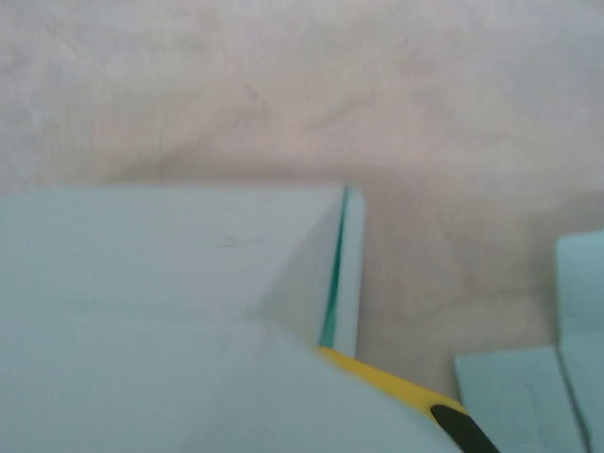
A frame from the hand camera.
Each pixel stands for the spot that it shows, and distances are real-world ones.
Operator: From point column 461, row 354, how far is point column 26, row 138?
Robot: 28.8 cm
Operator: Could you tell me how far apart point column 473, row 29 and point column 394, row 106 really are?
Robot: Just about 6.2 cm.
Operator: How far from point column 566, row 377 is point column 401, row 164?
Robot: approx 10.8 cm
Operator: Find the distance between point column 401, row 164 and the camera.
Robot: 18.0 cm or so.
